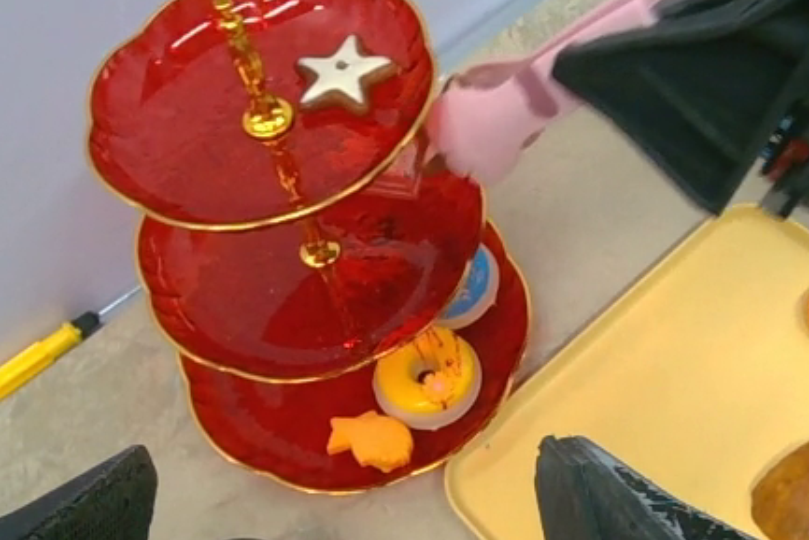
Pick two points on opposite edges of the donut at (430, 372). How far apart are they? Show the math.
Actual size ≈ 6.9 cm
Opposite edges: (383, 411), (475, 354)
Size in pixels = √((475 - 383)² + (411 - 354)²) = 108 px
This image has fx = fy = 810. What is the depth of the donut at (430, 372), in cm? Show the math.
Depth = focal length · actual size / size in pixels = 810 · 6.9 / 108 = 51.8 cm
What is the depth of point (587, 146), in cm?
61.5
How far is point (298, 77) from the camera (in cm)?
36.7
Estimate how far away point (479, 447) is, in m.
0.51
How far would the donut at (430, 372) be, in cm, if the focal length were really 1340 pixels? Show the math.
Depth = focal length · actual size / size in pixels = 1340 · 6.9 / 108 = 85.6 cm
